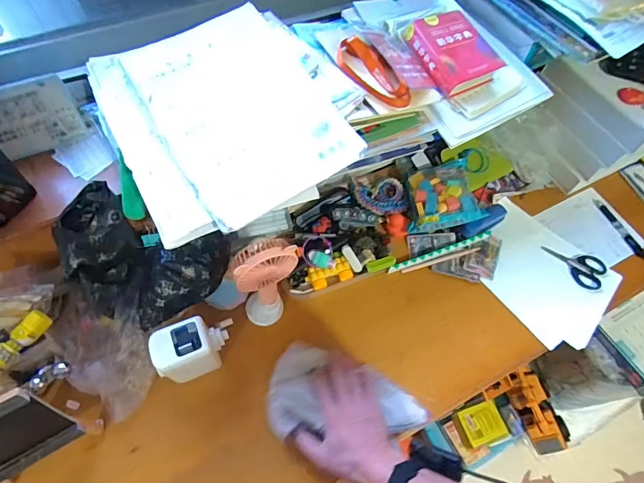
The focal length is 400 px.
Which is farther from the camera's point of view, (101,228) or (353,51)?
(353,51)

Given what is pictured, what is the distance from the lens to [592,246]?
0.796 m

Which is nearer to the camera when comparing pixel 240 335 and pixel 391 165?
pixel 240 335

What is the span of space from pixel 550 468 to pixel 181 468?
1.189 metres

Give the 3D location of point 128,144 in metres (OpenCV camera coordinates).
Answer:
(-0.251, -0.126, 0.524)

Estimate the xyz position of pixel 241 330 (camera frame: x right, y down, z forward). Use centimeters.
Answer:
(-13.2, 14.7, 66.7)

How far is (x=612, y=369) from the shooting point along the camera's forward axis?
920 mm

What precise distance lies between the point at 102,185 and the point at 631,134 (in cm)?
83.2

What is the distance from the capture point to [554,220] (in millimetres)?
816

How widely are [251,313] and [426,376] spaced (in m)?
0.314

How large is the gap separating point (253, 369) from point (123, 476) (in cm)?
22.6

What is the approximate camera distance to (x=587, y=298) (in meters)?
0.744

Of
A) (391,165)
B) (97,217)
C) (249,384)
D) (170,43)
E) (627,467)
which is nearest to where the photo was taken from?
(97,217)

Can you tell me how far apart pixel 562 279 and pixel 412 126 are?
16.73 inches

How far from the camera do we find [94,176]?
1.904 feet

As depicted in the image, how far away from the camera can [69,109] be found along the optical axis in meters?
0.589

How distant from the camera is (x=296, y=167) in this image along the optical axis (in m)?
0.512

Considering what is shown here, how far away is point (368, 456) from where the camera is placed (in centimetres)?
51.8

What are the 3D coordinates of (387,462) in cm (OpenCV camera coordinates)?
(8.3, 27.9, 51.1)

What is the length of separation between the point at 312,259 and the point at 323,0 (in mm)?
542

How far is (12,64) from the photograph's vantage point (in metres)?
0.601

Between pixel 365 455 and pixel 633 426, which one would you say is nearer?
pixel 365 455

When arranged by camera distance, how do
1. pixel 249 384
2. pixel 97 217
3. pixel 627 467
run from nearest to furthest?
pixel 97 217
pixel 249 384
pixel 627 467
